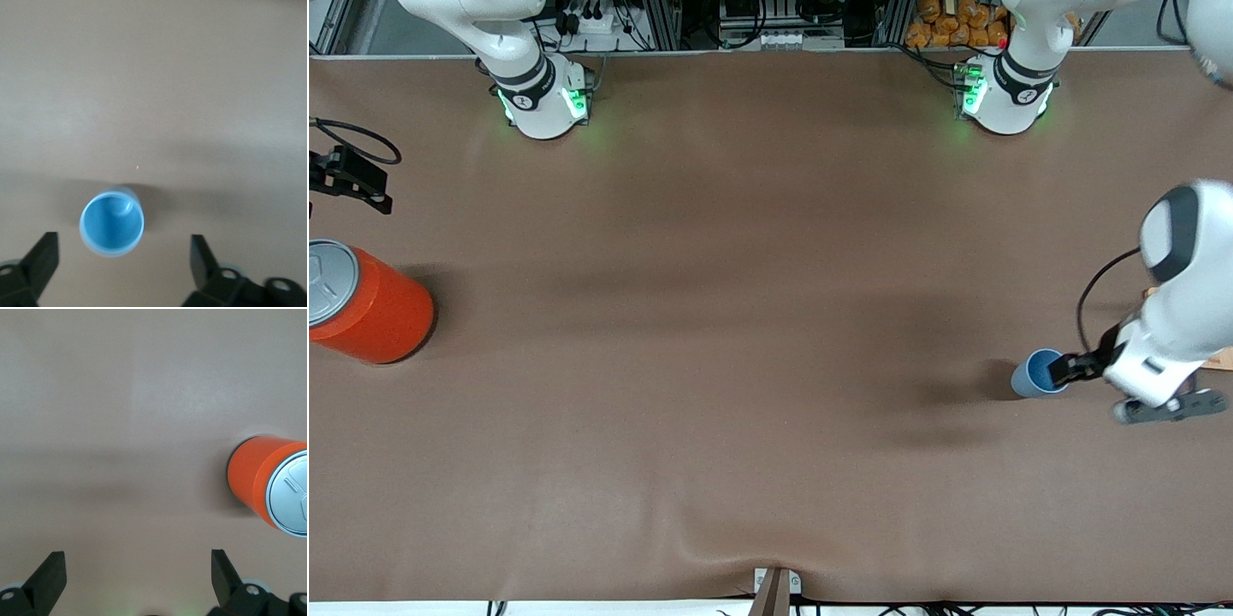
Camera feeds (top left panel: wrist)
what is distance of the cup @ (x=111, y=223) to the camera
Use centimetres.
38.6 cm.
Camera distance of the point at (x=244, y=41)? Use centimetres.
39.9 cm.
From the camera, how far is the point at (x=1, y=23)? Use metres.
0.374 m.
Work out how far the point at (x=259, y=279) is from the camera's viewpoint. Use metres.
0.427 m.
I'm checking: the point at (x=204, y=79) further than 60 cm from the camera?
Nope.
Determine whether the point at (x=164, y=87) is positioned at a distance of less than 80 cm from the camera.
Yep.
